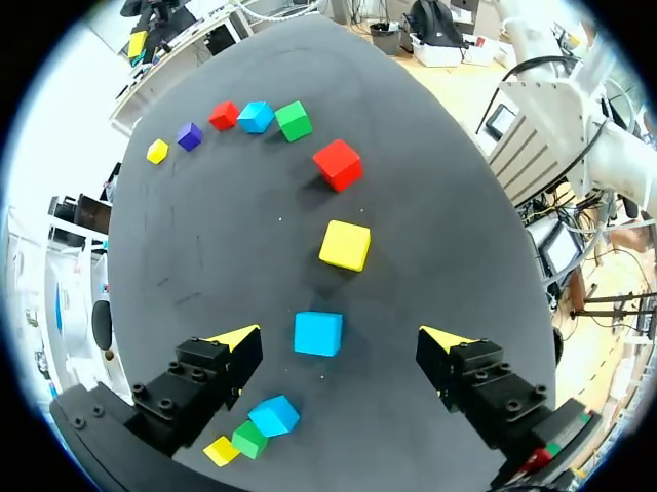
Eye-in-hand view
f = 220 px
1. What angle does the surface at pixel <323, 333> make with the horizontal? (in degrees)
Approx. 2 deg
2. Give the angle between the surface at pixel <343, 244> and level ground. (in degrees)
Approx. 0 deg
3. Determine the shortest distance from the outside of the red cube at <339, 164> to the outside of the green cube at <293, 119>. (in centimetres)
Approx. 5.3 cm
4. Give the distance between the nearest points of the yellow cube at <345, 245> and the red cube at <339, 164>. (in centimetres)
Approx. 3.5 cm
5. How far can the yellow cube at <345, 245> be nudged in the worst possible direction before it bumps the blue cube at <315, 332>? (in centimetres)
Approx. 3.3 cm
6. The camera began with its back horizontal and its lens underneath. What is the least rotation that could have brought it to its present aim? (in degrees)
Approx. 18 deg
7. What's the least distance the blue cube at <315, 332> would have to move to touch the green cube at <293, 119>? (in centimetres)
Approx. 17.7 cm
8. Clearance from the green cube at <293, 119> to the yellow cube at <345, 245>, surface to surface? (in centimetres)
Approx. 12.0 cm
